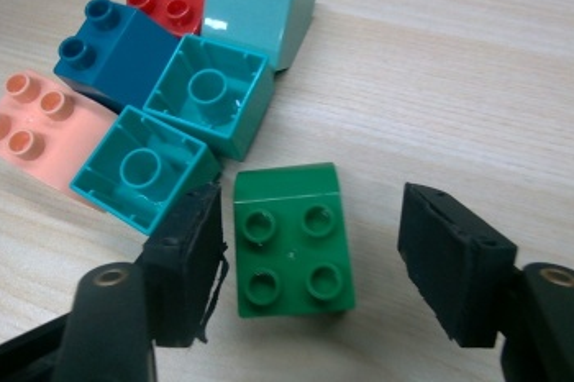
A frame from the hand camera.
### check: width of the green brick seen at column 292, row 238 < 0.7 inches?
no

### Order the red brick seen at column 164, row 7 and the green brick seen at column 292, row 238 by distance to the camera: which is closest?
the green brick

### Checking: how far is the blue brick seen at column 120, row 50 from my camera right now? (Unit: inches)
4.6 inches

